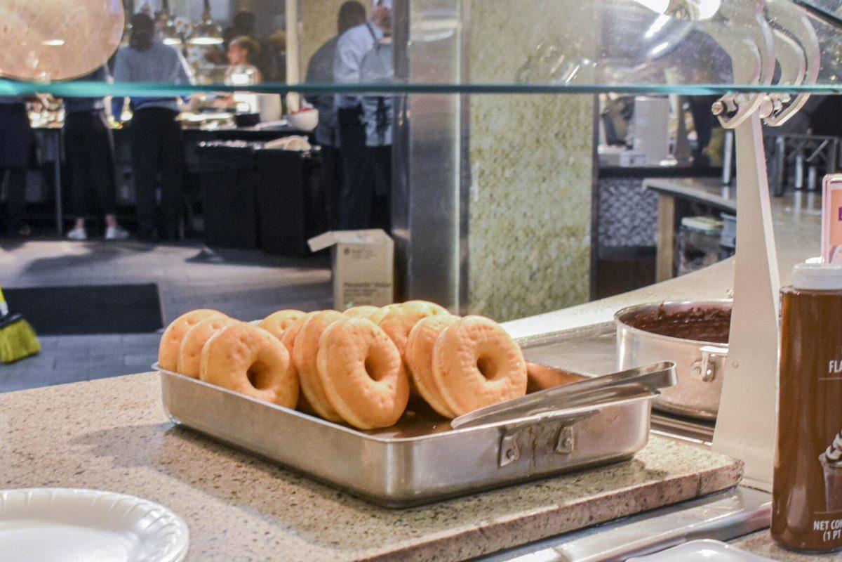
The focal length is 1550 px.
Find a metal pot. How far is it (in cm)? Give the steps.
Location: (679, 351)
Opposite edges: (624, 308), (718, 409)
Span in the image = sqrt((718 - 624)^2 + (409 - 308)^2) = 138 px
Actual span ≈ 14.1 cm
Distance = focal length * actual span / span in the image = 1550 * 14.1 / 138 = 158.4 cm
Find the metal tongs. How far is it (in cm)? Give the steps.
Location: (575, 396)
Opposite edges: (450, 425), (674, 372)
Span in the image = sqrt((674 - 450)^2 + (425 - 372)^2) = 230 px
Actual span ≈ 21.3 cm
Distance = focal length * actual span / span in the image = 1550 * 21.3 / 230 = 143.5 cm
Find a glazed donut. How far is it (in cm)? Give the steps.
Location: (310, 364)
Opposite edges: (313, 314), (318, 414)
Span in the image = sqrt((318 - 313)^2 + (414 - 314)^2) = 100 px
Actual span ≈ 9.6 cm
Distance = focal length * actual span / span in the image = 1550 * 9.6 / 100 = 148.8 cm
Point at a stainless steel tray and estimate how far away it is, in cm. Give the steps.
Location: (415, 444)
Opposite edges: (169, 417), (637, 451)
Span in the image = sqrt((637 - 169)^2 + (451 - 417)^2) = 469 px
Actual span ≈ 43.0 cm
Distance = focal length * actual span / span in the image = 1550 * 43.0 / 469 = 142.1 cm
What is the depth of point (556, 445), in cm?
143.2
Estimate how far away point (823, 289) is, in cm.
127.4
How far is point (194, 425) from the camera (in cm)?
156.0
